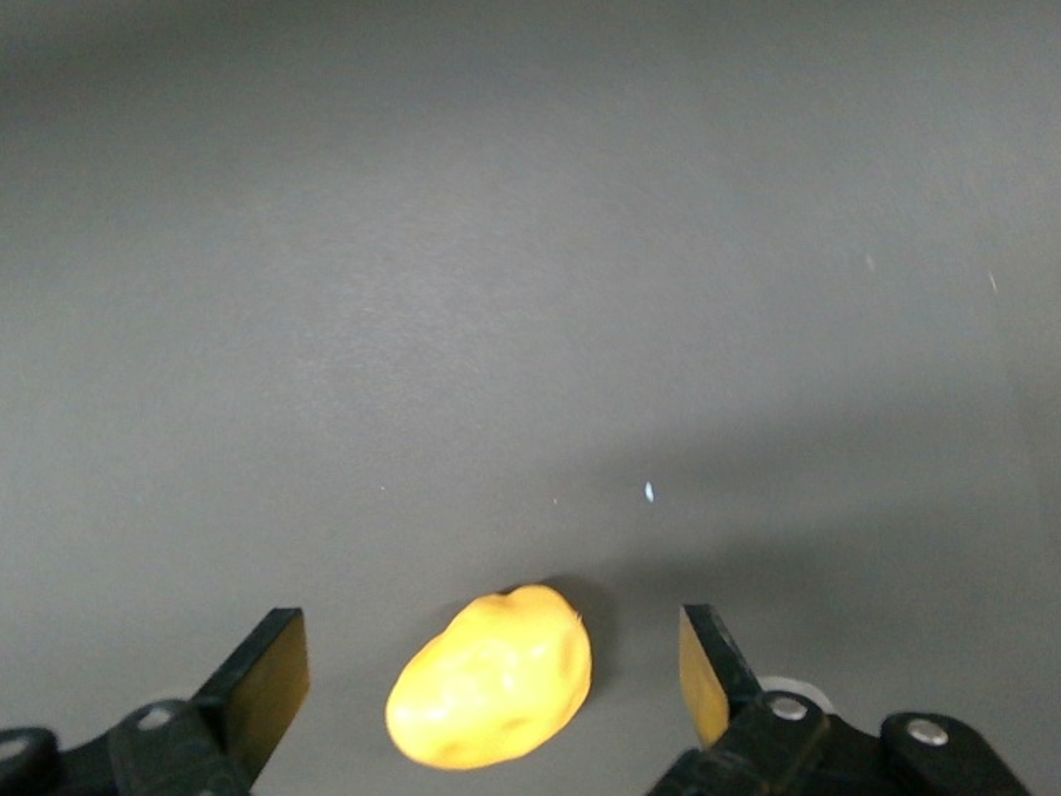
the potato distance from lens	0.254 metres
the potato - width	0.061 metres
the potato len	0.088 metres
